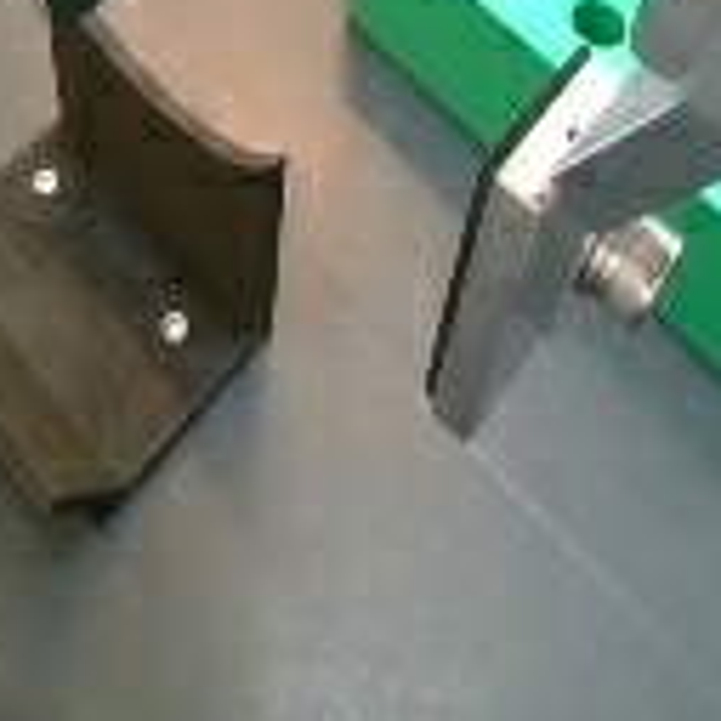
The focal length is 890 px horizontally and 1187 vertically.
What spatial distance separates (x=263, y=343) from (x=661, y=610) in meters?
0.15

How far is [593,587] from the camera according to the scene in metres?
0.32

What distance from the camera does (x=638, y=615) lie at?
317 mm

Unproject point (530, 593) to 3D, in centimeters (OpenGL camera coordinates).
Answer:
(5.6, -5.9, -31.4)

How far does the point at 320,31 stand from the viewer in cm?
41.8

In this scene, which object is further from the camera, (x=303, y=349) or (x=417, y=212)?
(x=417, y=212)

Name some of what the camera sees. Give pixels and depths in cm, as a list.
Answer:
- small dark U-shaped block [76,281]: 33.1 cm

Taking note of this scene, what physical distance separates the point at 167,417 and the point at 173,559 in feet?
0.13

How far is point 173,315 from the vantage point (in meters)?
0.33

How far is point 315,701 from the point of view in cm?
28.7

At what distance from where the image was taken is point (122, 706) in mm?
276

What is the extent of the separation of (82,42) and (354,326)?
0.437 feet

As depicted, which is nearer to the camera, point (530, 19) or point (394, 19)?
point (530, 19)

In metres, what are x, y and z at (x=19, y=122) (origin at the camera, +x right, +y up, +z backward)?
(-0.149, 0.079, -0.370)

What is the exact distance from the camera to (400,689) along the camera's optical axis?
0.29 m

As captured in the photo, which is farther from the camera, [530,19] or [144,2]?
[144,2]

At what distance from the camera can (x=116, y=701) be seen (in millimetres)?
276

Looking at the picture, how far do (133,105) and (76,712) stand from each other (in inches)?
6.35
